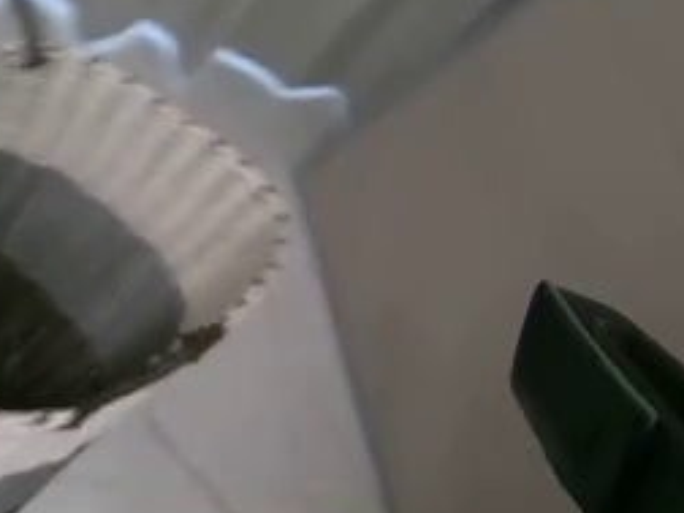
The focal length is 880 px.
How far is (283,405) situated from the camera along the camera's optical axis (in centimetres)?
129.6

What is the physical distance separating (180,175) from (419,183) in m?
0.632

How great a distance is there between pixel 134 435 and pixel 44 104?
49.3 centimetres

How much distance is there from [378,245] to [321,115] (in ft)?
1.254

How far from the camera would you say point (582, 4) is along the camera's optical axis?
1301mm

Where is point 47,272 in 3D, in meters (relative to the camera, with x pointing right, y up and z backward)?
(-0.323, -0.016, -0.936)

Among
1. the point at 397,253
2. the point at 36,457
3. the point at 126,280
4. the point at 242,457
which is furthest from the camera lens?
the point at 397,253

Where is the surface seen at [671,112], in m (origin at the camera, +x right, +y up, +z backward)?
(0.381, 0.168, -1.191)

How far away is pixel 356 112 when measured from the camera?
1745 mm

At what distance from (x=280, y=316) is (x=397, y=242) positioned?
210mm

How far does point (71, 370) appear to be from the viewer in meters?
0.957

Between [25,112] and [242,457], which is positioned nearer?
[25,112]

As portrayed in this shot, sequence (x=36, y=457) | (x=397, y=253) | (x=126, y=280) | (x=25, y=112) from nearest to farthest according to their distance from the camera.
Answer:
(x=36, y=457) → (x=25, y=112) → (x=126, y=280) → (x=397, y=253)

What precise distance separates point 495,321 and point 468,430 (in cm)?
15.4

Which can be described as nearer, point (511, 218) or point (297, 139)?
point (511, 218)

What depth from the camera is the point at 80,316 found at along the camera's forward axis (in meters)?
0.952

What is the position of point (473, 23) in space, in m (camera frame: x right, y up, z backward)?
(0.210, 0.394, -1.629)

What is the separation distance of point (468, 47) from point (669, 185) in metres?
0.386

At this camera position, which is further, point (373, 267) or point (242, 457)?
point (373, 267)

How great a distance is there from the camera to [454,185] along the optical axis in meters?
1.373

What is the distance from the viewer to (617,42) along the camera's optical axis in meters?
1.255

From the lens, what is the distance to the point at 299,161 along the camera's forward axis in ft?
5.269

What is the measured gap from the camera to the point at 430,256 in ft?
4.507
